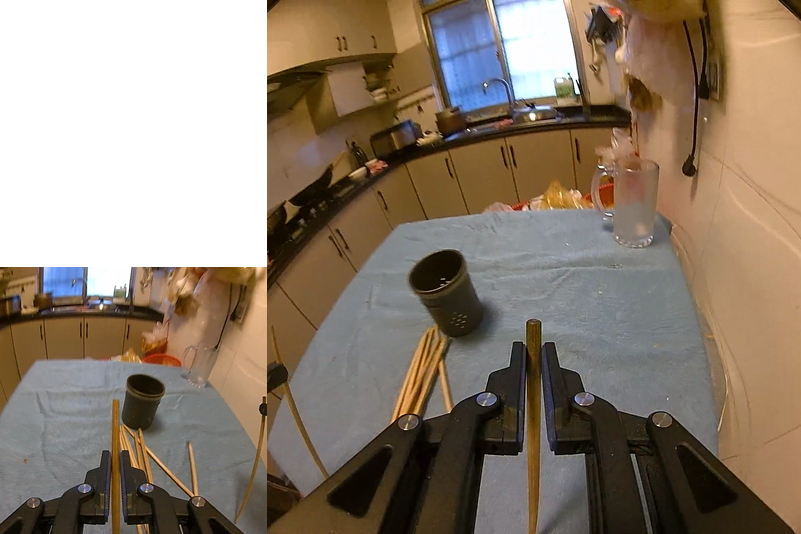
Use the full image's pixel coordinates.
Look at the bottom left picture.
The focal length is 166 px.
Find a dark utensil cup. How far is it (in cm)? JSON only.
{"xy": [143, 401], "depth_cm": 31.5}
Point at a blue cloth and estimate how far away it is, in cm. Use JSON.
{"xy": [68, 421], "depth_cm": 36.7}
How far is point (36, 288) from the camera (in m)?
1.37
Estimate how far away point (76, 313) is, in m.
1.22
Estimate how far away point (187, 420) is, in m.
0.41
